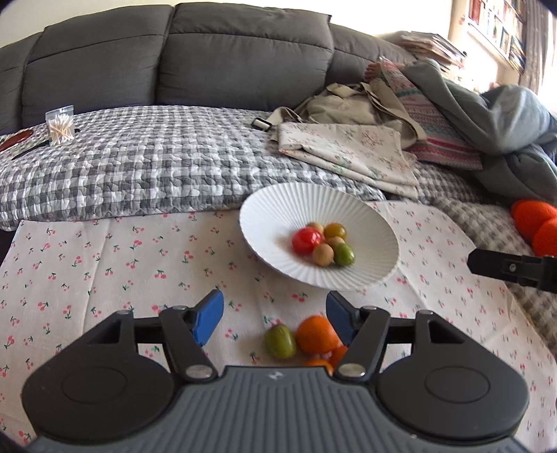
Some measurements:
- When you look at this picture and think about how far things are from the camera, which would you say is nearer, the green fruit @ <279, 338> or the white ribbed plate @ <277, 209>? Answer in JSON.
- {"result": "green fruit"}
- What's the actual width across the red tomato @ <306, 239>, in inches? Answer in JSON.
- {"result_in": 1.5}
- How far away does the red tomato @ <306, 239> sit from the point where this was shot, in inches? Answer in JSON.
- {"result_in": 12.6}
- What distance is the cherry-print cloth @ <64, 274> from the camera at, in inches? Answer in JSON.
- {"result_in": 9.6}
